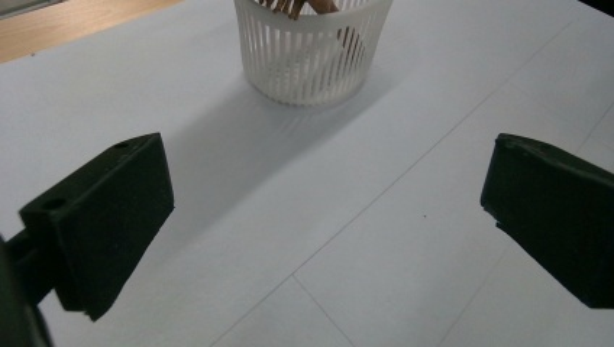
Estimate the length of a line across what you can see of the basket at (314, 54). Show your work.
True size ≈ 11.4 cm
Opposite edges: (241, 52), (374, 52)
Size in the image = 374 − 241 = 133 px
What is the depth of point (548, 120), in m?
0.308
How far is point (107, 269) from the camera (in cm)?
6.4
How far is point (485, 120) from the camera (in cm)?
29.9
